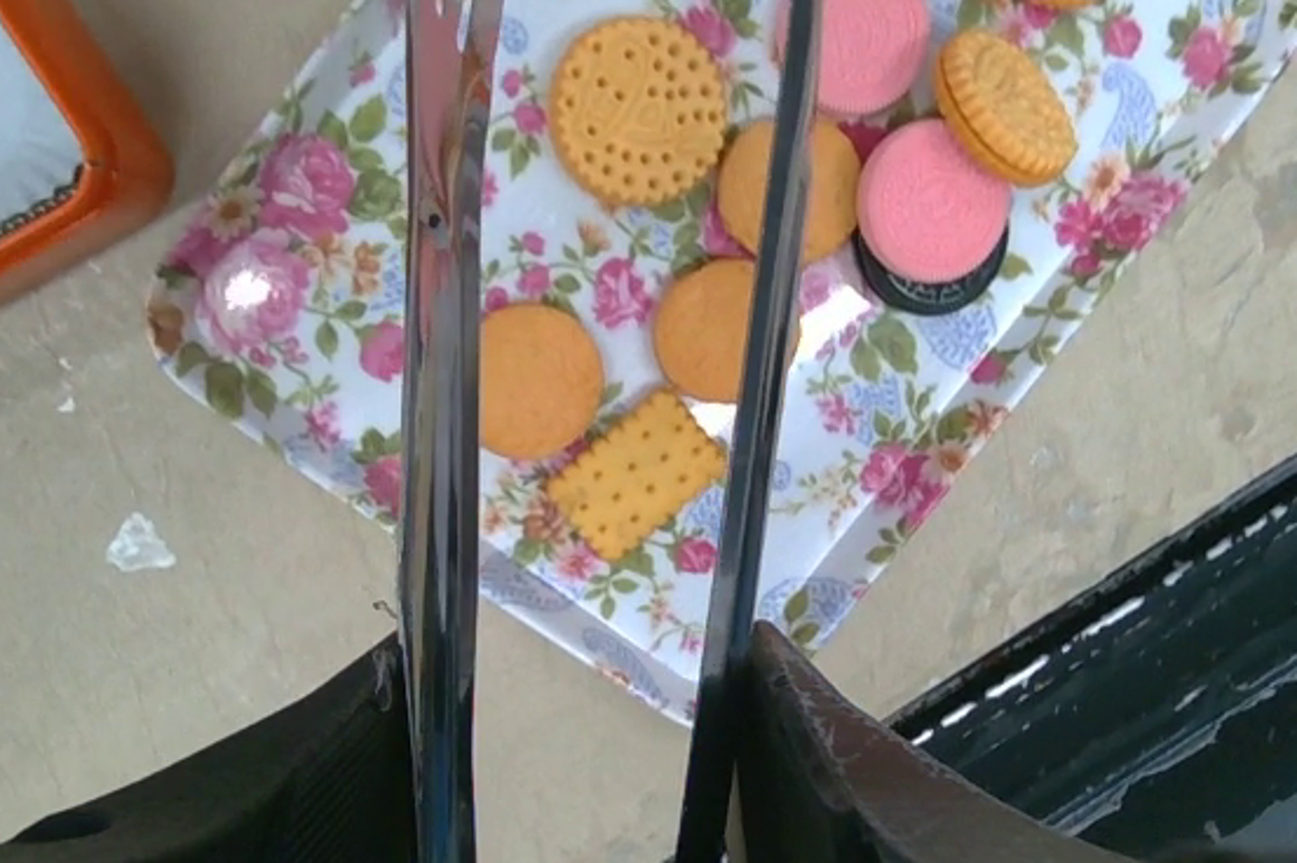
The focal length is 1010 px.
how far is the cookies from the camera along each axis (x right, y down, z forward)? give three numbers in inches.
[-0.1, -3.7, 10.4]
